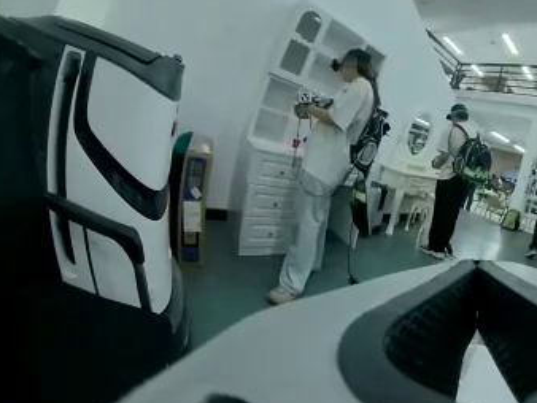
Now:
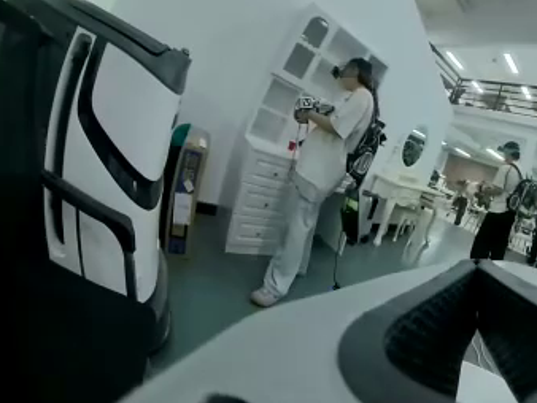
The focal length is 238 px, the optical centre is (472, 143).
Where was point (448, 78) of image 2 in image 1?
[448, 63]
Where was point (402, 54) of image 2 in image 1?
[399, 42]
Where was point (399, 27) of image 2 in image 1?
[393, 15]
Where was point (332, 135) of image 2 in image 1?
[333, 128]
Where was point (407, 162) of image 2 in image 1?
[413, 151]
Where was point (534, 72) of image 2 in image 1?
[534, 51]
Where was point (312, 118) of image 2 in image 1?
[312, 112]
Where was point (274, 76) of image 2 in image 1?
[271, 76]
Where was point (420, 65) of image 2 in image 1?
[418, 53]
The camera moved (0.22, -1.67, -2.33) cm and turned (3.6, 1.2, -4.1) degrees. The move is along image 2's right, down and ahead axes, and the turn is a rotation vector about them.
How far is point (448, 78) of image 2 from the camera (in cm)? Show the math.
Same point in image 1: (448, 63)
Lens distortion: small
Without the rotation = (448, 63) rotated by (-3.6, -1.2, 4.1) degrees = (449, 78)
Disparity in x = 449 − 448 = 1 px, too small to triangulate
Depth ≈ 628.8 cm
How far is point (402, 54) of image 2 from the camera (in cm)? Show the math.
Same point in image 1: (399, 42)
Lens distortion: too large to triangulate
Depth ≈ 264.2 cm
